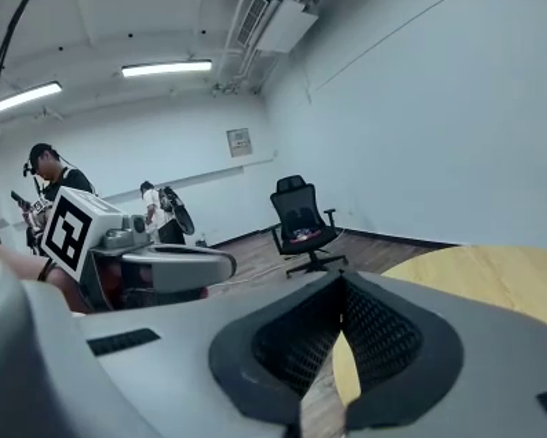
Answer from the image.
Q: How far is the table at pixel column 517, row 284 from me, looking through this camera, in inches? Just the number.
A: 10.0
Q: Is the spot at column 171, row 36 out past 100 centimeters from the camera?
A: yes
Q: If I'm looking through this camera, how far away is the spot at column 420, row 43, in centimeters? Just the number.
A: 102.0
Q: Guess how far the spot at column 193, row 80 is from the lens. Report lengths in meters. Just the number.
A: 3.494
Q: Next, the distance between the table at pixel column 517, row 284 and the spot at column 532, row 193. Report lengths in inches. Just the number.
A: 51.7
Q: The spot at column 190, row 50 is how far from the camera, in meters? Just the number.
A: 2.626
